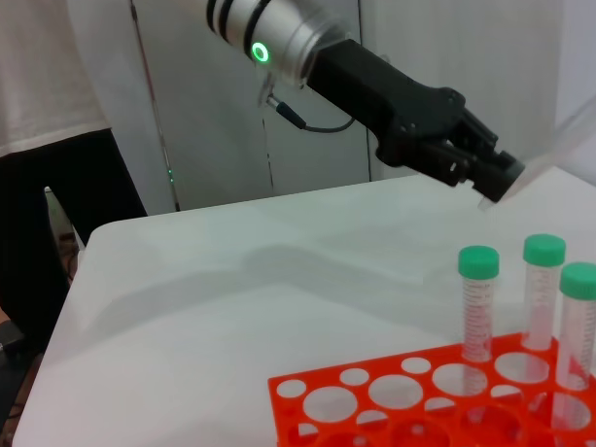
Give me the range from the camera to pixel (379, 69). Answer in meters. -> 0.43 m
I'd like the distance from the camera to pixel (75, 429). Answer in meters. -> 0.39 m
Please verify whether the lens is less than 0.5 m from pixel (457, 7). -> No
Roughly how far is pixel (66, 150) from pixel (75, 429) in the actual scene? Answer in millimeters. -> 958 mm
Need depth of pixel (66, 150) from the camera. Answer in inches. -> 49 in
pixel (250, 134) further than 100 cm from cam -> Yes
